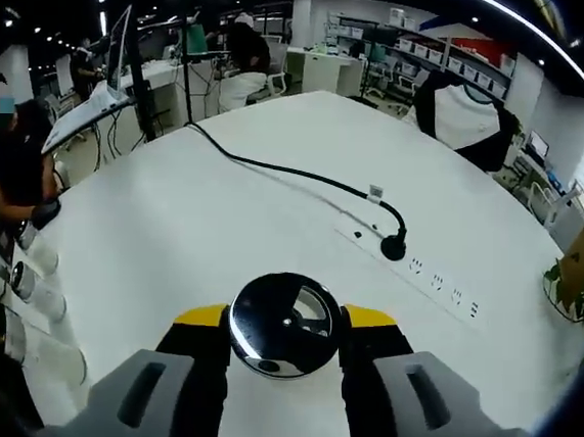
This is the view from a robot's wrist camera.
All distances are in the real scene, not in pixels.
Pixel x=178, y=231 lies at a distance from pixel x=372, y=106 of about 142.4 inches.
Between pixel x=160, y=264 and pixel x=431, y=227, the nearer to the camera turns out to be pixel x=160, y=264.
Of the two, pixel x=178, y=231 and pixel x=372, y=106, the farther is pixel x=372, y=106.
Of pixel x=261, y=122 and pixel x=355, y=97, the one with the larger depth is pixel x=355, y=97.
As the crow flies, pixel x=431, y=227 to pixel x=355, y=97 is 145.6 inches.
